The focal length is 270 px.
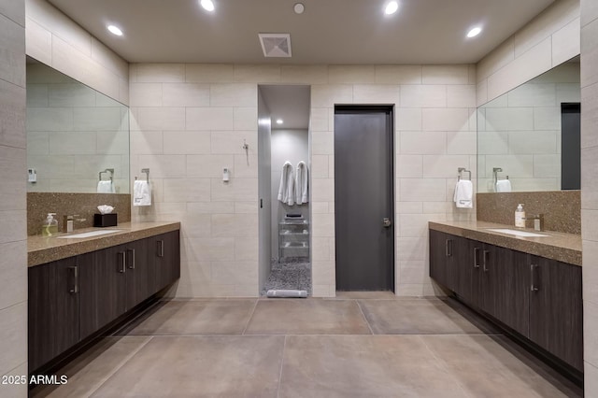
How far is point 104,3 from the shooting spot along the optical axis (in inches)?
84.7

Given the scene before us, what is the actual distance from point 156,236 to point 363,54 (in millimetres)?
2858

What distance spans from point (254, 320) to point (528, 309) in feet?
6.82

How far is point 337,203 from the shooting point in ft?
10.8

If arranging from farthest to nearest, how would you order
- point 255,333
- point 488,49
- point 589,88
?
point 488,49, point 255,333, point 589,88

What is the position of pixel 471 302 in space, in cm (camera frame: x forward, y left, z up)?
(233, -149, -89)

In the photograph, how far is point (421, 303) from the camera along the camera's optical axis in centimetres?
292

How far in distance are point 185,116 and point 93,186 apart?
3.88 feet

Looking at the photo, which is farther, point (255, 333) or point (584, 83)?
point (255, 333)

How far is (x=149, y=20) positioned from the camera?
2340 millimetres

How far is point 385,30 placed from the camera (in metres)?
2.49

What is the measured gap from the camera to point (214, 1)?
2137 mm

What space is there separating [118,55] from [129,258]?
2.24 meters

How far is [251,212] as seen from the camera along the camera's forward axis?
3123mm

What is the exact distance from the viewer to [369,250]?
330cm

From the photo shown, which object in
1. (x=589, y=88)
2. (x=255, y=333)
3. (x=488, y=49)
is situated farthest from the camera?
(x=488, y=49)

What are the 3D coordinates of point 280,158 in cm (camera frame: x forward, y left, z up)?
(517, 35, 78)

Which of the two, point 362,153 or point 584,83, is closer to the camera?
point 584,83

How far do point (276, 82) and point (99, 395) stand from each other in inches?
121

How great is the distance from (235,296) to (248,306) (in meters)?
0.32

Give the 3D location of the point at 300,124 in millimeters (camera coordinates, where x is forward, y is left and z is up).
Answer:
(4941, -26, 1365)

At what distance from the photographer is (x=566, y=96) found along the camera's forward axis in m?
2.12
